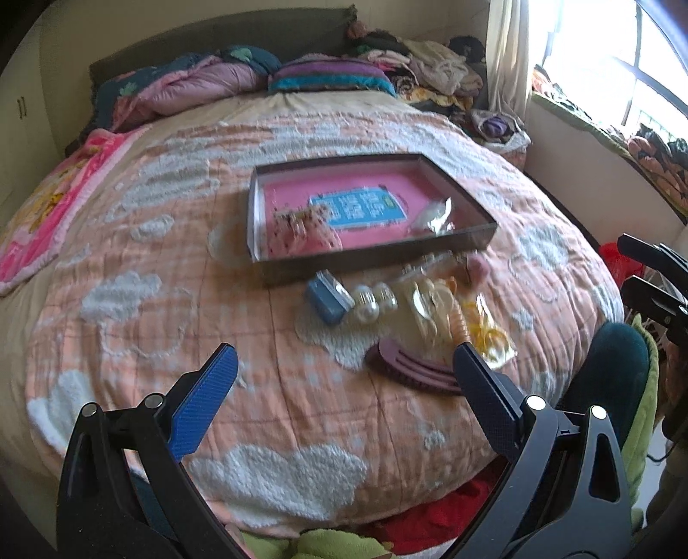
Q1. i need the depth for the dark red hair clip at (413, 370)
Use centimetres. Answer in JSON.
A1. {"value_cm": 21.7}

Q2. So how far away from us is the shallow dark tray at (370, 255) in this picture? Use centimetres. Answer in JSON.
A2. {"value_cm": 27.2}

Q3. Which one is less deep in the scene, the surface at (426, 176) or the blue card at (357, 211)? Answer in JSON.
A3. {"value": "blue card at (357, 211)"}

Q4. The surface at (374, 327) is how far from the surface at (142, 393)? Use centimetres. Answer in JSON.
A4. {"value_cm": 24.0}

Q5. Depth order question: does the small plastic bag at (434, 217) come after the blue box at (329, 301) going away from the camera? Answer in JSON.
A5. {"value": true}

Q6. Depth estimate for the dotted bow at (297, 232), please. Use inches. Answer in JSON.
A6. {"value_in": 11.2}

